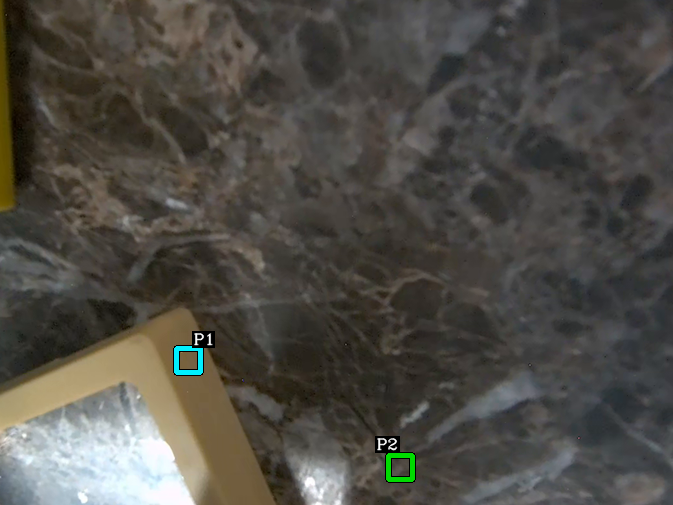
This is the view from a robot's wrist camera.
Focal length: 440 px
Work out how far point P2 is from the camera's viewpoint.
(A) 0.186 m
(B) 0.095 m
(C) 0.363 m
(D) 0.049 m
(B) 0.095 m

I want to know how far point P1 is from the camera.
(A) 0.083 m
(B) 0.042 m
(A) 0.083 m

